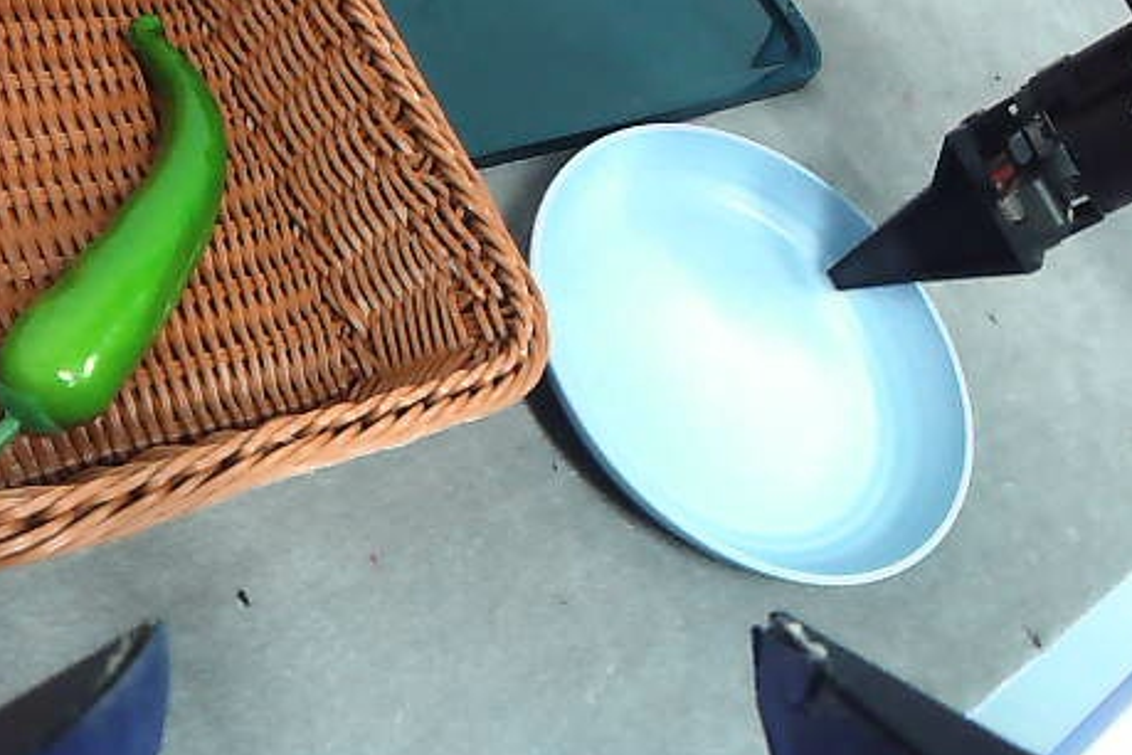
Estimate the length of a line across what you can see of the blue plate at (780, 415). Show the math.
Actual size ≈ 19.5 cm
Edge pixels: (585, 152), (908, 563)
Size in the image = sqrt((908 - 585)^2 + (563 - 152)^2) = 523 px
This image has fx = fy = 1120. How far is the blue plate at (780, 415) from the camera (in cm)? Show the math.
Depth = focal length * actual size / size in the image = 1120 * 19.5 / 523 = 41.8 cm
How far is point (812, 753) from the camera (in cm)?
9.6
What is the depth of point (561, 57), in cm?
48.0
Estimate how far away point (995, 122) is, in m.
0.42
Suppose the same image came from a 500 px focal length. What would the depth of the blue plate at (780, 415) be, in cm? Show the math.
Depth = focal length * actual size / size in the image = 500 * 19.5 / 523 = 18.6 cm
